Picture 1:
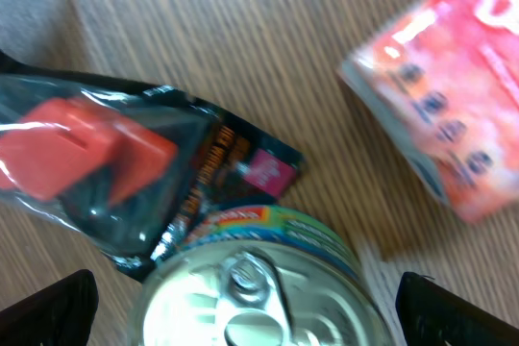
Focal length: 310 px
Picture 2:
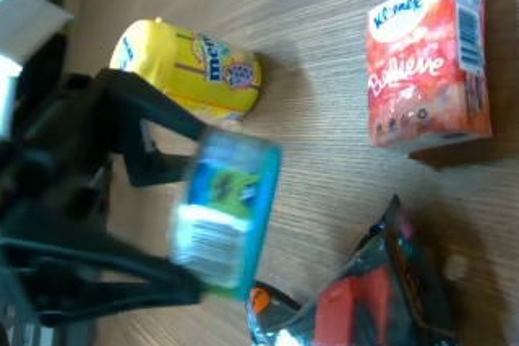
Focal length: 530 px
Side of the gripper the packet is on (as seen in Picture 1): left
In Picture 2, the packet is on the right.
